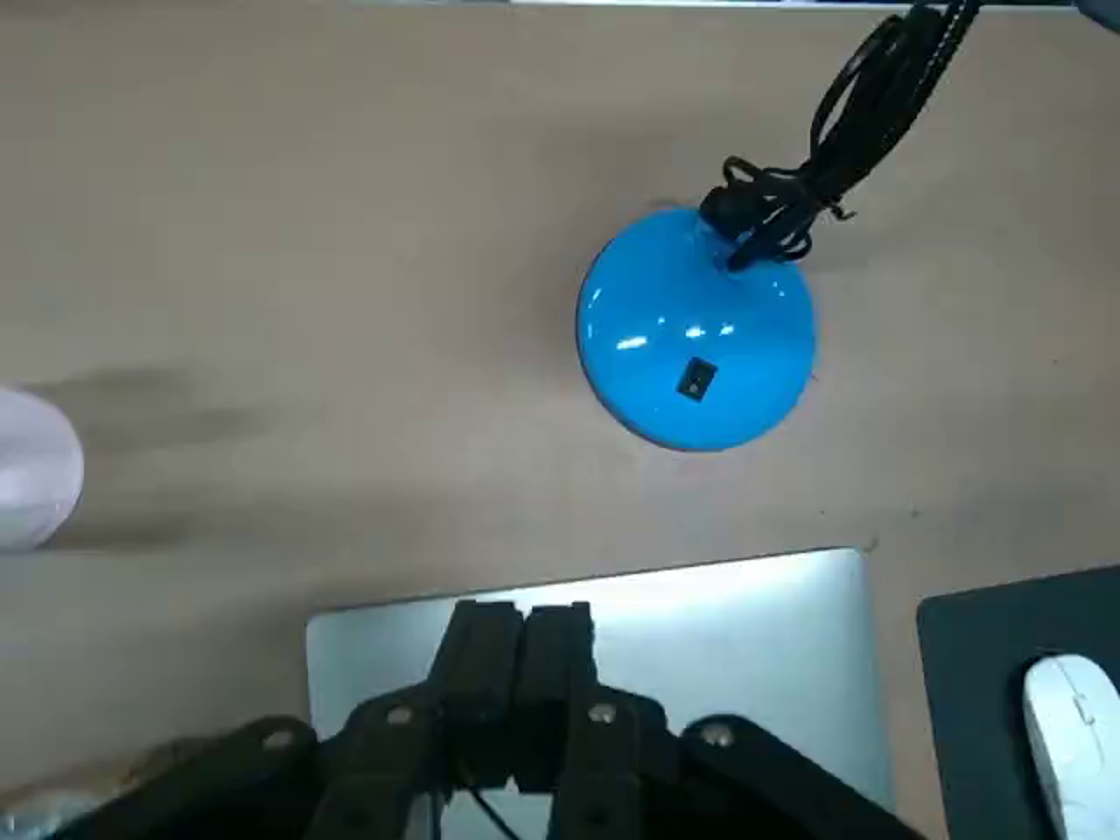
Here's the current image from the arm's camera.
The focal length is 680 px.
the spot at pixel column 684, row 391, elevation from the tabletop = 0.029 m
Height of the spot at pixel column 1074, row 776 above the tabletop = 0.024 m
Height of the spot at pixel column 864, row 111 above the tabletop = 0.154 m
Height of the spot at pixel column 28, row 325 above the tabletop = 0.000 m
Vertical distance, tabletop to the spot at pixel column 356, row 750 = 0.267 m
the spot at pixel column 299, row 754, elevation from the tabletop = 0.263 m
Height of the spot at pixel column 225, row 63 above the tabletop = 0.000 m
